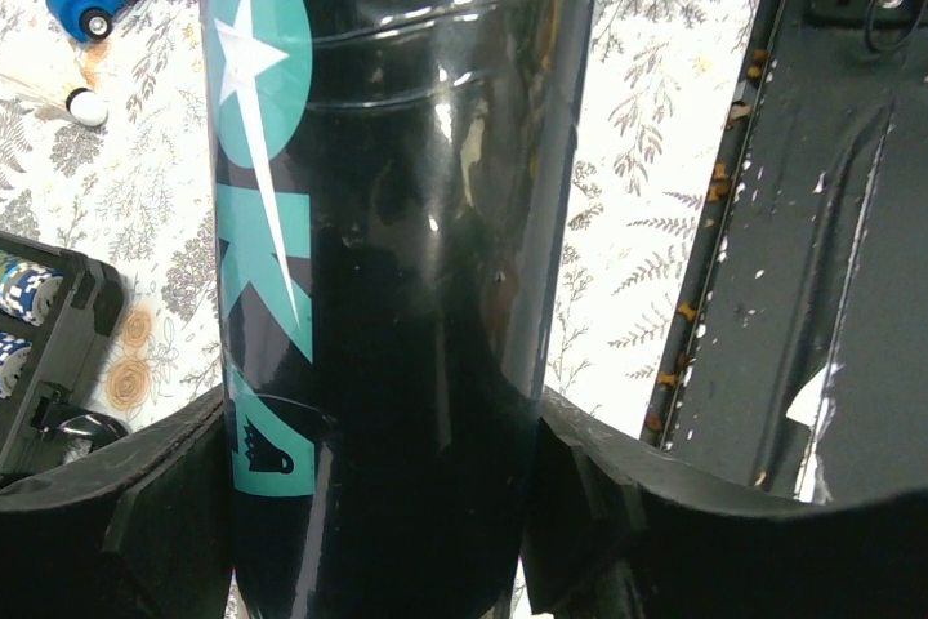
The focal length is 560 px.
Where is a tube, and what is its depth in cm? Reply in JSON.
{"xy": [395, 103], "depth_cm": 7.0}
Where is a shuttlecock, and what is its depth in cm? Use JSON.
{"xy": [38, 71], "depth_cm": 46.0}
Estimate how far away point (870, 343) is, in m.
0.269
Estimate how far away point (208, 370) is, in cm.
38.4
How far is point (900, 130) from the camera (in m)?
0.288
